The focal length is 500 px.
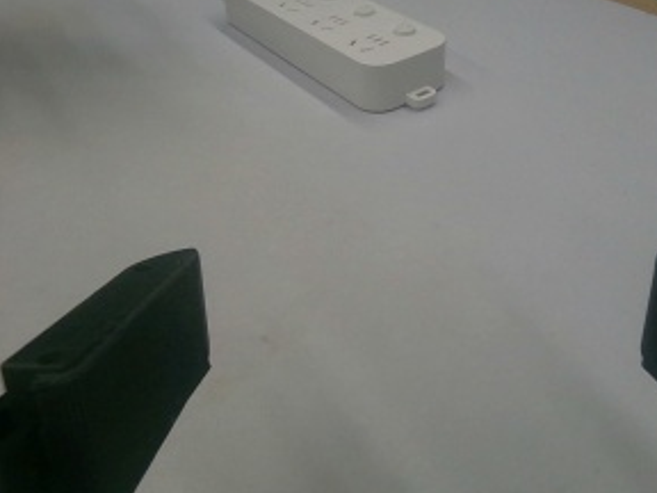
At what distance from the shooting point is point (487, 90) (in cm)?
31.8

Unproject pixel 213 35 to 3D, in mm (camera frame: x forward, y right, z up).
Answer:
(391, -89, 165)

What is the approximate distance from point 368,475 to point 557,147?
0.684ft

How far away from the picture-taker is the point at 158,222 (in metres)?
0.241

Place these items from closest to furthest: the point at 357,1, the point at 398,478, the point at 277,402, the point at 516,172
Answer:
1. the point at 398,478
2. the point at 277,402
3. the point at 516,172
4. the point at 357,1

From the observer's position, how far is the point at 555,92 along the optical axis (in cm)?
31.3

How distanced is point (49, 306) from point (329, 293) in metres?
0.112

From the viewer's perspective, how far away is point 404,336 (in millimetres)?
189

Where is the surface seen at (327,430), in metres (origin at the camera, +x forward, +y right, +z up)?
(0.165, 0.000, -0.061)

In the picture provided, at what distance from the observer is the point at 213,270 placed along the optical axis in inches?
8.57

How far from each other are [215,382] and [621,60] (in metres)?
0.353

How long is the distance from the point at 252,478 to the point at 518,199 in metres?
0.174

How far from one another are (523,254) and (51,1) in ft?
1.513

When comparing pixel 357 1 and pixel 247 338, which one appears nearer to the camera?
pixel 247 338

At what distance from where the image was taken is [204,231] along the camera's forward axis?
9.24 inches

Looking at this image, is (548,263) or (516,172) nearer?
(548,263)

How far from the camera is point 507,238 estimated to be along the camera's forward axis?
222mm

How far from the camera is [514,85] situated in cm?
32.1

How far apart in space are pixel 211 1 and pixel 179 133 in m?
0.214

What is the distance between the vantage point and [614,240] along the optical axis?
217mm

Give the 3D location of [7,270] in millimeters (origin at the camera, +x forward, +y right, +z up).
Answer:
(224, -136, -10)

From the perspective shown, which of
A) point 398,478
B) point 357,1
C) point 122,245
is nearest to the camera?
point 398,478

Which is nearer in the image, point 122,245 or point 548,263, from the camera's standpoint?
point 548,263
